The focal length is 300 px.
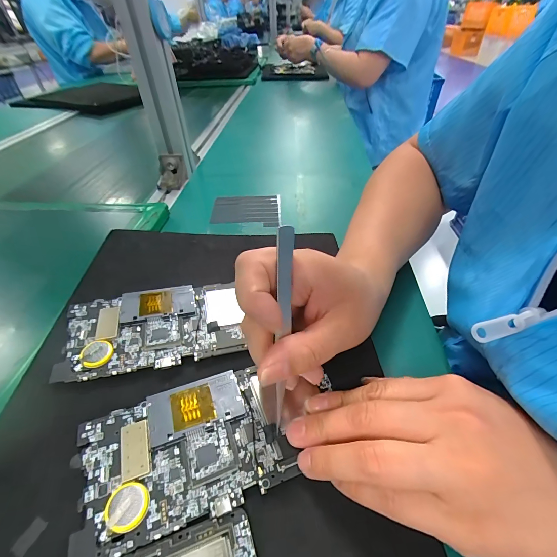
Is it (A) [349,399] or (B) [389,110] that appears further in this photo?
(B) [389,110]

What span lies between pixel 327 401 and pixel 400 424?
5.0cm

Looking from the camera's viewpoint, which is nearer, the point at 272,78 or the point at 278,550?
the point at 278,550

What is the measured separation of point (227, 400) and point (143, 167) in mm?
899

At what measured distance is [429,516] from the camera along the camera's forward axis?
0.129m

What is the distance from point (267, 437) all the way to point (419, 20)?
1112 mm

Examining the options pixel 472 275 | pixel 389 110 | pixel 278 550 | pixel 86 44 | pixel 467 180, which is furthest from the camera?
pixel 86 44

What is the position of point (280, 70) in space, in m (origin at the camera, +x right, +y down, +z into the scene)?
(0.009, -0.788, 1.125)

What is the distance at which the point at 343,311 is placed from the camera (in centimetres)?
17.5

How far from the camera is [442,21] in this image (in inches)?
34.18

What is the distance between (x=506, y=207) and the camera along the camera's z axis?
225 millimetres

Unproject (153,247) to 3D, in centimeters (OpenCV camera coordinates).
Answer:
(-12.9, -3.2, 30.7)

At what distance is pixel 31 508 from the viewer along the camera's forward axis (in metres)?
0.156

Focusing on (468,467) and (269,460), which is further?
(269,460)

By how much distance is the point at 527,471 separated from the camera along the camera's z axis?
5.02 inches

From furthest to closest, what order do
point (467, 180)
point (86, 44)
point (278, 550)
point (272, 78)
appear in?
point (86, 44)
point (272, 78)
point (467, 180)
point (278, 550)

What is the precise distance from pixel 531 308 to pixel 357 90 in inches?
43.70

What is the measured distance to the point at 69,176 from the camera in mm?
882

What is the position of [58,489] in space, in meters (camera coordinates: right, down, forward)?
(-0.120, 0.115, 0.163)

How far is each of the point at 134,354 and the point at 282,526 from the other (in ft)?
0.468

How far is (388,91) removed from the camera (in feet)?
3.140

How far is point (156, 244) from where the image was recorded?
312 mm

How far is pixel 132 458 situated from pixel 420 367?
0.679 ft
